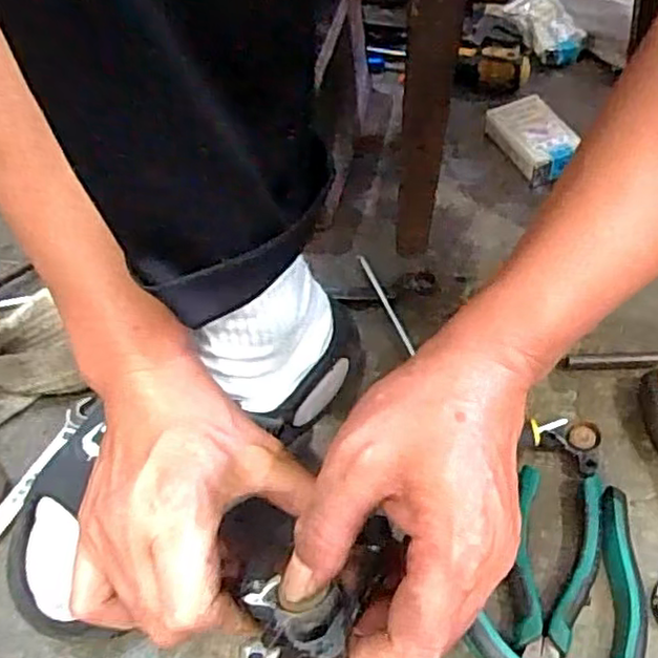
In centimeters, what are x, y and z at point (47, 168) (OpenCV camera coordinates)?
(-12.0, -6.7, 32.2)

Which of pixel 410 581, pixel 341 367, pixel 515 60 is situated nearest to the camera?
pixel 410 581

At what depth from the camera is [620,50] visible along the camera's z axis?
68.8cm

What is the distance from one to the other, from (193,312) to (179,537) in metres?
0.093

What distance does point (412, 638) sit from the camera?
228 millimetres

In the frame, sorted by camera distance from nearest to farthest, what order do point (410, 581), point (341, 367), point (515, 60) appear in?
point (410, 581), point (341, 367), point (515, 60)

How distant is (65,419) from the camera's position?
493mm

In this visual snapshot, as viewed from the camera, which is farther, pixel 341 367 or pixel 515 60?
pixel 515 60

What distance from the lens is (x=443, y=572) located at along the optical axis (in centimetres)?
23.3

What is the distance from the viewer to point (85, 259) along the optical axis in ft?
1.076

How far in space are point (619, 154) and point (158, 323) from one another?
8.39 inches

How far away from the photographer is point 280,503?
322 millimetres

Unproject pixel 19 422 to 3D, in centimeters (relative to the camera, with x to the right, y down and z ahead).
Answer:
(-21.7, 6.9, 50.0)

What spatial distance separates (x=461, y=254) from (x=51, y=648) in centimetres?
40.2

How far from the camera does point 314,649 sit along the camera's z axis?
242 mm

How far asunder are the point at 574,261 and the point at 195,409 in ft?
0.590

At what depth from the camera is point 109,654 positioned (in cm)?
38.8

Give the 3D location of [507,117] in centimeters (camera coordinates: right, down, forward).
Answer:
(15.9, -18.2, 62.1)

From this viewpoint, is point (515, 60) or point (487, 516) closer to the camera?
point (487, 516)

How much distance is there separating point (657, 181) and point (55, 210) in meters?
0.254

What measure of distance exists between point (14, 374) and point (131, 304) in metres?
0.209

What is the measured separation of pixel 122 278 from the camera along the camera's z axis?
1.072 ft
